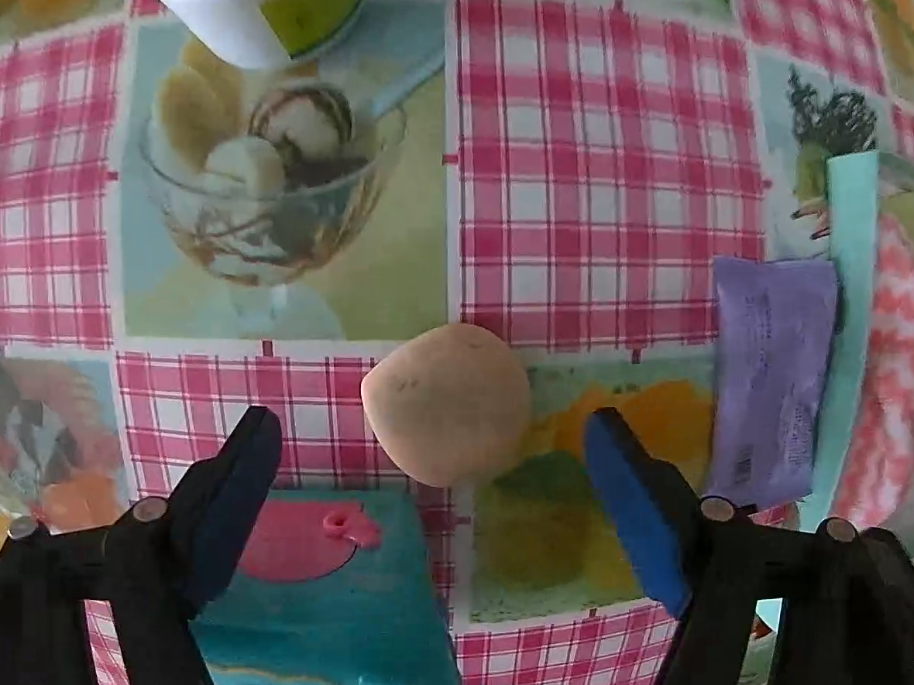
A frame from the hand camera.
How wide does the beige egg-shaped squishy toy at (445, 405) measure? About 4.8 centimetres across.
Depth to the beige egg-shaped squishy toy at (445, 405), please. I'd say 13.4 centimetres.
